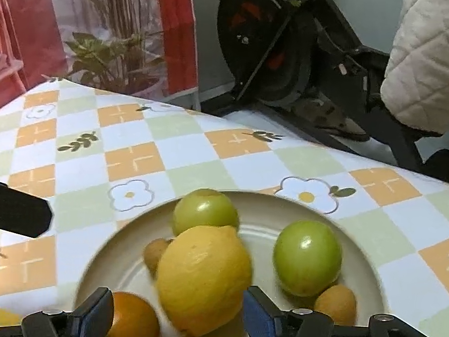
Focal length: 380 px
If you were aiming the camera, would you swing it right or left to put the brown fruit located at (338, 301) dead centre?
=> right
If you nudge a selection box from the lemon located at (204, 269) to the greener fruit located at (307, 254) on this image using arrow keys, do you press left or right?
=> right
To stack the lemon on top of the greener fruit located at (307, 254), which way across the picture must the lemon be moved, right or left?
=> right
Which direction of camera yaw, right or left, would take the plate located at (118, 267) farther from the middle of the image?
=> right
